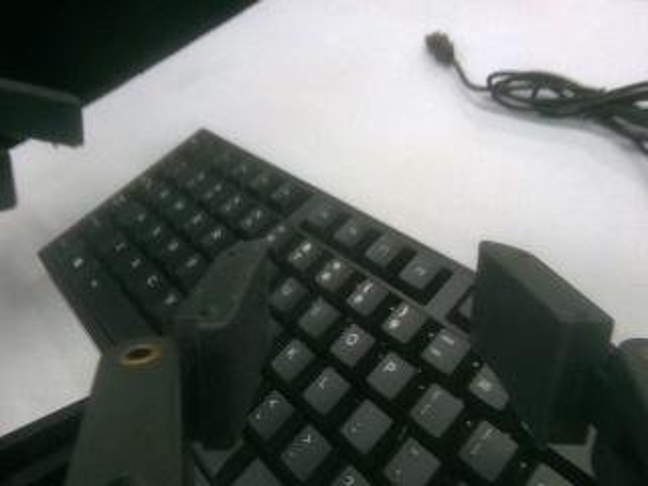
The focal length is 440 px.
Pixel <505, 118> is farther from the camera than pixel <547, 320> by 17.9 centimetres.
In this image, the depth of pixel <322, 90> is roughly 32.0 centimetres.
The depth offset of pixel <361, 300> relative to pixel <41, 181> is -15.7 centimetres.
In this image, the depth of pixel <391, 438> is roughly 14.0 centimetres.
